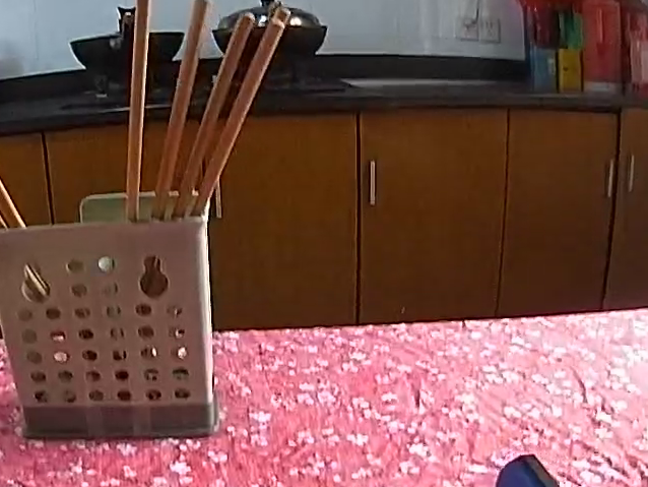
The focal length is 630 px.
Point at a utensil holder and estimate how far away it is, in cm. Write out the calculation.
Position in the image: (104, 307)
Edge pixels: (2, 336), (210, 324)
Span in the image = √((210 - 2)² + (336 - 324)²) = 208 px
Real span ≈ 12.8 cm
Depth = focal length · real span / span in the image = 630 · 12.8 / 208 = 38.8 cm
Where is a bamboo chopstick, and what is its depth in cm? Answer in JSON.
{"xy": [245, 26], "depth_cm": 27.2}
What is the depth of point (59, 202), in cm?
147.0
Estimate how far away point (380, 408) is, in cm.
41.4
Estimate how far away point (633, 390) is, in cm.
40.4
